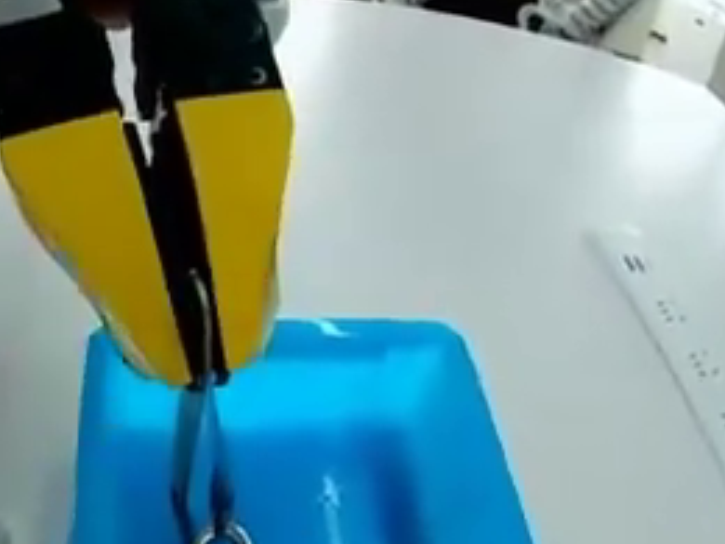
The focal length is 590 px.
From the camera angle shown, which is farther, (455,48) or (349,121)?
(455,48)

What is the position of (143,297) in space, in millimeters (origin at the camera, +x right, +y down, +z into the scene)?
(-34, 4, 87)

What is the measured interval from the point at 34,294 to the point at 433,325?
17.1 cm

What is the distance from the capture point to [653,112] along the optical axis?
0.648m

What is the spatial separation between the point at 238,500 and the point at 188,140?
13.9 centimetres

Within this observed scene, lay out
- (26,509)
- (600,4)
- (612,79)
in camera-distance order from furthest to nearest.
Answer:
(600,4) → (612,79) → (26,509)

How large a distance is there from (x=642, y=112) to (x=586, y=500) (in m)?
0.546

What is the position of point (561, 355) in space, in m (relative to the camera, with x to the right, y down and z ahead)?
(0.103, 0.040, 0.286)

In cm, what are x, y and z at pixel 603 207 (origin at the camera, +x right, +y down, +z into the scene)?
(18.3, -4.8, 41.5)

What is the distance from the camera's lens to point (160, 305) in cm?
8.8

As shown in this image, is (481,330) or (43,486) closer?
(43,486)

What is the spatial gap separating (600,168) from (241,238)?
0.440 m

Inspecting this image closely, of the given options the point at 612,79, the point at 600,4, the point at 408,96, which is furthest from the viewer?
the point at 600,4

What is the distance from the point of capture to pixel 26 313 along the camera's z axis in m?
0.222

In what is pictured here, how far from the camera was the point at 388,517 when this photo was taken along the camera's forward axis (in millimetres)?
196

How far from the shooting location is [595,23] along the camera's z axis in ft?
5.624

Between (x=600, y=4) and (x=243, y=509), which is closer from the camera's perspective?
(x=243, y=509)

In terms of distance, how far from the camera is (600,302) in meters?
0.328

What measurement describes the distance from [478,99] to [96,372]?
1.436 feet

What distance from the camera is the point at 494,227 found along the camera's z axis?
356 millimetres

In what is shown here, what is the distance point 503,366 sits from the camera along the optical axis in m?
0.270

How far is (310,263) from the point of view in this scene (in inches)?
11.45

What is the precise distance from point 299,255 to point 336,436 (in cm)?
10.8
